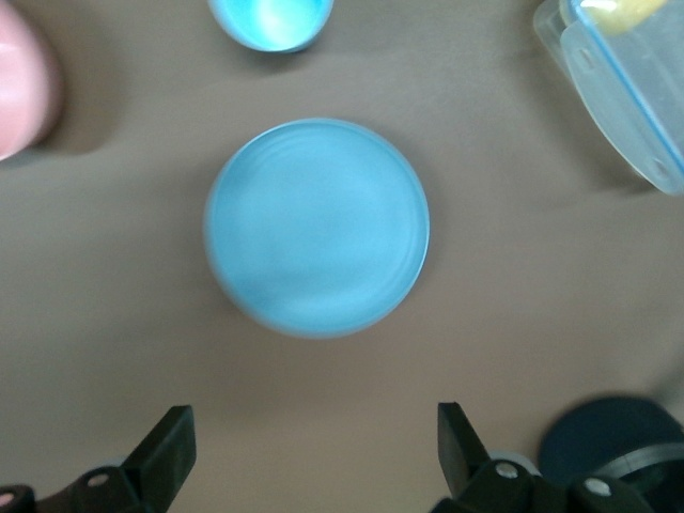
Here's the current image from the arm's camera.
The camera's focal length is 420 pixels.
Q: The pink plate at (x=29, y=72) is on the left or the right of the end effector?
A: left
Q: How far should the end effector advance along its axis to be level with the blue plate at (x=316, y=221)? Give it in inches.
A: ~9.1 in
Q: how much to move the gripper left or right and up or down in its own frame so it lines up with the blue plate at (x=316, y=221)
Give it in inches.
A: left 0.5 in; up 2.7 in
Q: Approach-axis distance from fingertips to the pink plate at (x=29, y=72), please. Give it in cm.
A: ~20.1 cm
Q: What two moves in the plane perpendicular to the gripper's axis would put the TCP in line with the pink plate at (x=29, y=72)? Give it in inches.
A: left 9.8 in; up 7.6 in
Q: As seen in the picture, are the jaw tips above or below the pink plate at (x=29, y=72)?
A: below
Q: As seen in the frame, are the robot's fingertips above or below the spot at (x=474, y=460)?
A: above
